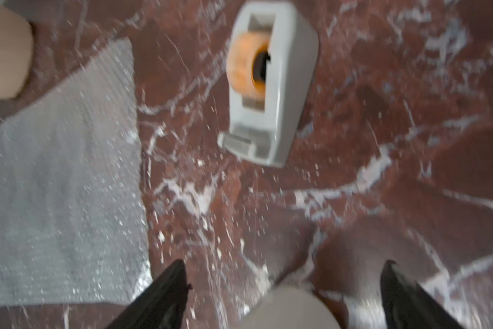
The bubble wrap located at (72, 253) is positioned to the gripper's left.
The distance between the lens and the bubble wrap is 13 inches.
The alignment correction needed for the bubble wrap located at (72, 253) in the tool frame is 12 inches left and 8 inches down.
